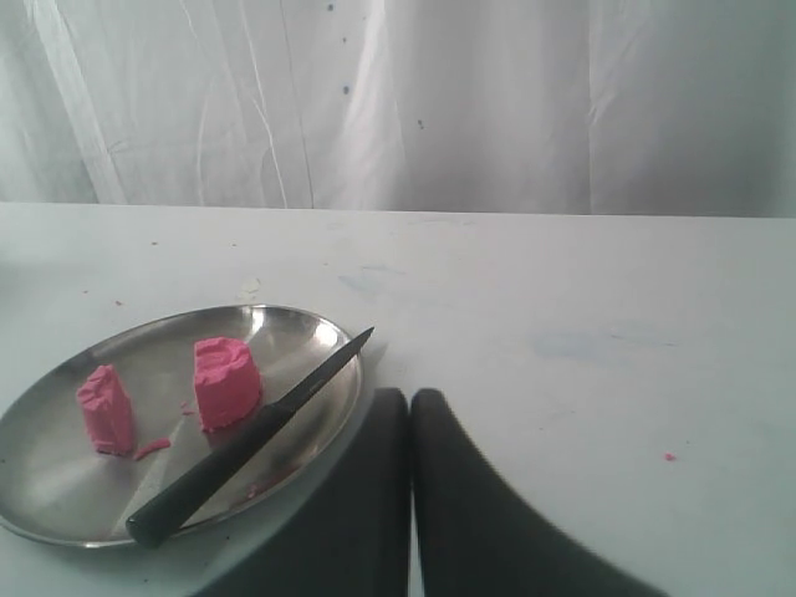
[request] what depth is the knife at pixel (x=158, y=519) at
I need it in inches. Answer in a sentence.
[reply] The depth of the knife at pixel (x=158, y=519) is 12.7 in.
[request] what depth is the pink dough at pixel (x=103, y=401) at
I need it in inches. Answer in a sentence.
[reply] The depth of the pink dough at pixel (x=103, y=401) is 15.9 in.
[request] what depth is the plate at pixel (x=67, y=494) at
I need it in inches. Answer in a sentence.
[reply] The depth of the plate at pixel (x=67, y=494) is 15.0 in.
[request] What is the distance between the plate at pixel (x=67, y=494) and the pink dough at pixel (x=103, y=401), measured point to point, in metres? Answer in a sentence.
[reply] The vector from the plate at pixel (x=67, y=494) to the pink dough at pixel (x=103, y=401) has a length of 0.058 m.
